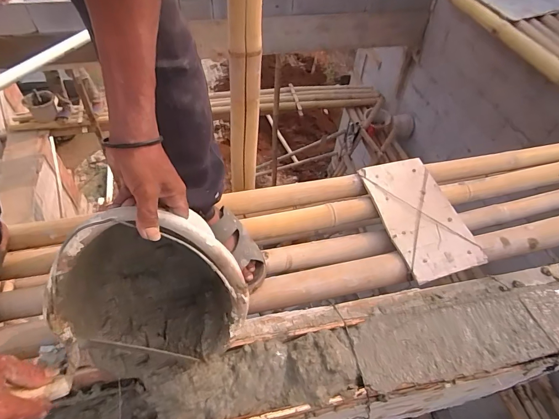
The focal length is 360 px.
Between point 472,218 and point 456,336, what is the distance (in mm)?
405

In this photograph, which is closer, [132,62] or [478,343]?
[132,62]

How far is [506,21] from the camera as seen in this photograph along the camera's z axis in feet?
5.67

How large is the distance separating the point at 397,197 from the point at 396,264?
0.580 feet

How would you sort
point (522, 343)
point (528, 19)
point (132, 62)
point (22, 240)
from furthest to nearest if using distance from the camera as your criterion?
point (528, 19), point (22, 240), point (522, 343), point (132, 62)

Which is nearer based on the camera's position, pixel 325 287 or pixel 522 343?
pixel 522 343

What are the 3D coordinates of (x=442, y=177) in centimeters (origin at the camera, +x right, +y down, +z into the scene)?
(49.6, -9.7, 108.9)

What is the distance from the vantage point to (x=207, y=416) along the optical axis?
0.49m

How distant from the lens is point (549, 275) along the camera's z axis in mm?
692

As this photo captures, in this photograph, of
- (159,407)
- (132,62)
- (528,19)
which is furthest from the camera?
(528,19)

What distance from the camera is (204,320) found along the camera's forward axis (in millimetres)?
536

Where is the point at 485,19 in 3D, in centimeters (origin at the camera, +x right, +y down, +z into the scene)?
(103.1, -95.2, 178.5)

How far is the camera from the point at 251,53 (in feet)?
2.28

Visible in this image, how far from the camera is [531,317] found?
1.994ft

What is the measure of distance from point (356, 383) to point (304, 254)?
0.30 metres

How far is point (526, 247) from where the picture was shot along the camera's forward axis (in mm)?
820

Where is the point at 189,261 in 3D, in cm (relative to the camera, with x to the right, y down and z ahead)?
(-15.1, 8.8, 60.0)

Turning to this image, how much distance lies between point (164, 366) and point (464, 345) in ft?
1.52

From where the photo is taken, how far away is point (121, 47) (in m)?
0.35

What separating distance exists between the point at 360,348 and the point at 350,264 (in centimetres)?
23.2

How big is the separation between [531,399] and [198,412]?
2508 mm

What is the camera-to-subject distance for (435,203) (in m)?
0.85

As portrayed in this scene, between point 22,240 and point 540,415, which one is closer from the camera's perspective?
point 22,240
